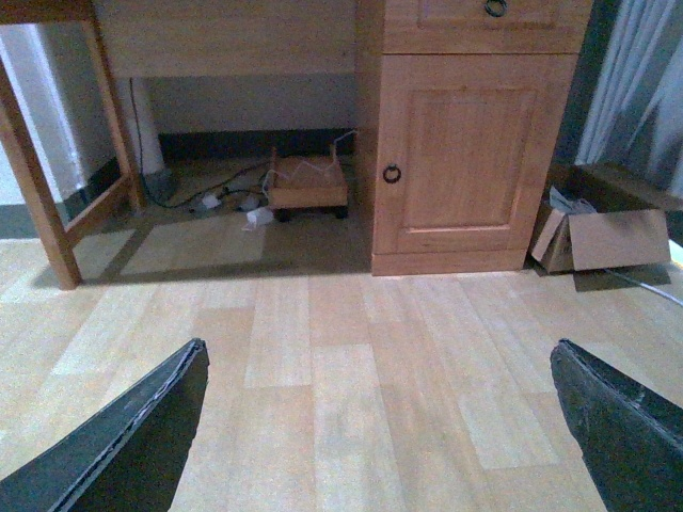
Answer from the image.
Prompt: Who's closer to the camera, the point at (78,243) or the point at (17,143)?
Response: the point at (17,143)

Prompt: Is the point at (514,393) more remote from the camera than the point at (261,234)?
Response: no

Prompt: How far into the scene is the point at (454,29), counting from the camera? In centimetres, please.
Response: 86.7 cm

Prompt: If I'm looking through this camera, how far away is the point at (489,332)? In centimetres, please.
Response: 92.0 cm

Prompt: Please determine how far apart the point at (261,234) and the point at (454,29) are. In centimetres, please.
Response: 75.1 cm

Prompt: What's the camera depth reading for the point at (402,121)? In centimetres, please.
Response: 93.3 cm

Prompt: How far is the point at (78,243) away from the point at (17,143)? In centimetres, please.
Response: 41.2 cm

